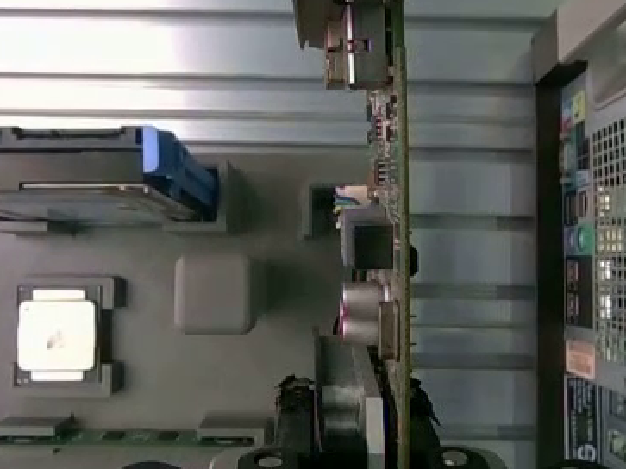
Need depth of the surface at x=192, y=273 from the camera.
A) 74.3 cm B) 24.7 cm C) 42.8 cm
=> B)
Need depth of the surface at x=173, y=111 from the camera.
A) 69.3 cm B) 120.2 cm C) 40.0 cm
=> C)
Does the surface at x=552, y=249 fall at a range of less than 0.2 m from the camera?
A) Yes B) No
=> B)
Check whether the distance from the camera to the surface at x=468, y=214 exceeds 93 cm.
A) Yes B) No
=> B)
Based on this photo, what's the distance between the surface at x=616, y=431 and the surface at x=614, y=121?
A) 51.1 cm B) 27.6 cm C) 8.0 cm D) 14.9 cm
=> D)
